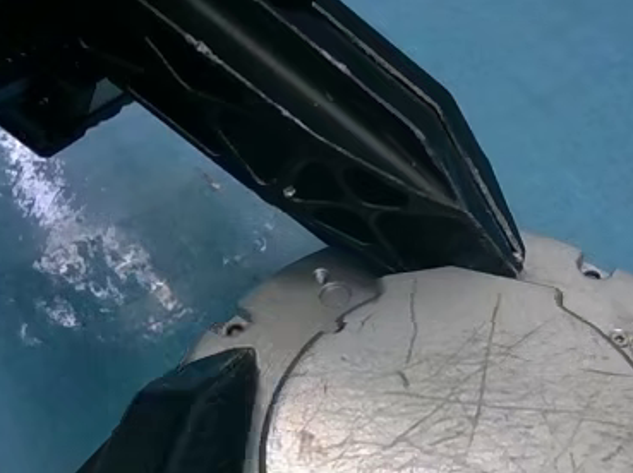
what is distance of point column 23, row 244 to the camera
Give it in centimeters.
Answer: Around 17.9 centimeters.
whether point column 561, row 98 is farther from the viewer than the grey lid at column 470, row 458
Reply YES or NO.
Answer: YES.
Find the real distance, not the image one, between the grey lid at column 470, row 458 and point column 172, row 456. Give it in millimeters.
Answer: Around 39 millimeters.
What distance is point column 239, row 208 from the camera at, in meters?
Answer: That's 0.187 meters.
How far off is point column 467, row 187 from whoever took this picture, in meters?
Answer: It's roughly 0.108 meters from the lens.
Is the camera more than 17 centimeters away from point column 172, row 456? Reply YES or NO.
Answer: NO.
